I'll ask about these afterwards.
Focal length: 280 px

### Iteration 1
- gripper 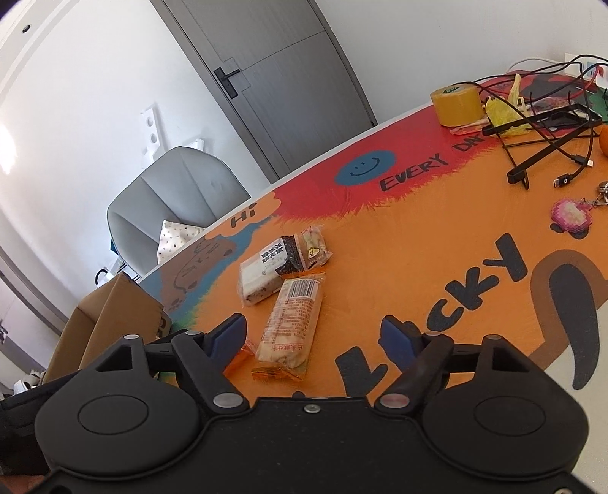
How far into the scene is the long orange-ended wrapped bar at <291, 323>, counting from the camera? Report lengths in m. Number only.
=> 0.215
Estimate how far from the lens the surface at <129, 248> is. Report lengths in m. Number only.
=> 0.752
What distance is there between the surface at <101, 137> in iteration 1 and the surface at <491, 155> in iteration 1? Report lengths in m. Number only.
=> 2.141
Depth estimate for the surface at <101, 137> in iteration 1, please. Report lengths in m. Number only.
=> 1.434

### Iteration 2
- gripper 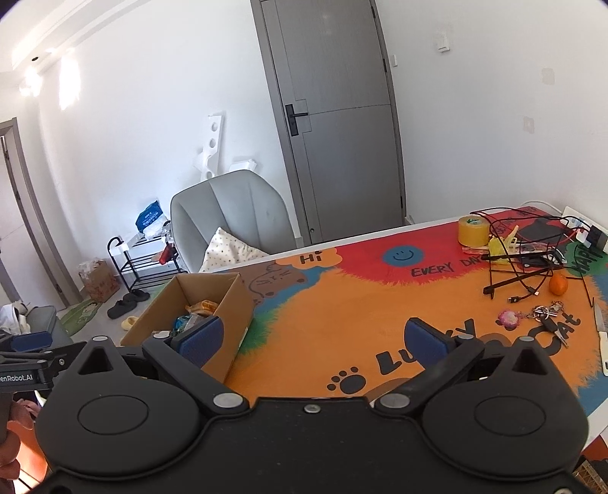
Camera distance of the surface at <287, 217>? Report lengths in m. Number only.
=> 1.121
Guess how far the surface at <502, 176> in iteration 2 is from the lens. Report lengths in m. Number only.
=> 0.890
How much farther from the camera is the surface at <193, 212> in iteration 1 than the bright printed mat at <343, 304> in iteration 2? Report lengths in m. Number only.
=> 0.397
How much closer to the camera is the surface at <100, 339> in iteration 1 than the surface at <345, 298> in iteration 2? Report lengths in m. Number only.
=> 0.310
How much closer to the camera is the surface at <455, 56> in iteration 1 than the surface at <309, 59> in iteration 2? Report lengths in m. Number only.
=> 0.944
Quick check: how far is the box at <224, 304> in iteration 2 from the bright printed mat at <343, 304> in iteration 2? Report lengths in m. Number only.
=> 0.217
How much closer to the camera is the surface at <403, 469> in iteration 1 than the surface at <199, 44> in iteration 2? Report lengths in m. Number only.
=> 1.462
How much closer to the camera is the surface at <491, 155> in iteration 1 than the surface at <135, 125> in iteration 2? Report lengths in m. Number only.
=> 1.439
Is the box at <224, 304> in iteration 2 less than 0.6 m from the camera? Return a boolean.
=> True
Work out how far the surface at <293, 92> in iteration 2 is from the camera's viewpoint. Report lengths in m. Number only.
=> 1.740
